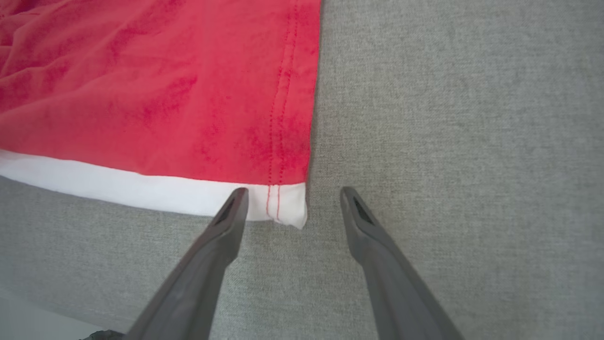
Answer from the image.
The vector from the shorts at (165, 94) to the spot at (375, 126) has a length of 0.120 metres.
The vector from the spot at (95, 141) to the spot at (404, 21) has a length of 0.195 metres.
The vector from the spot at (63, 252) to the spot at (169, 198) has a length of 0.093 metres.
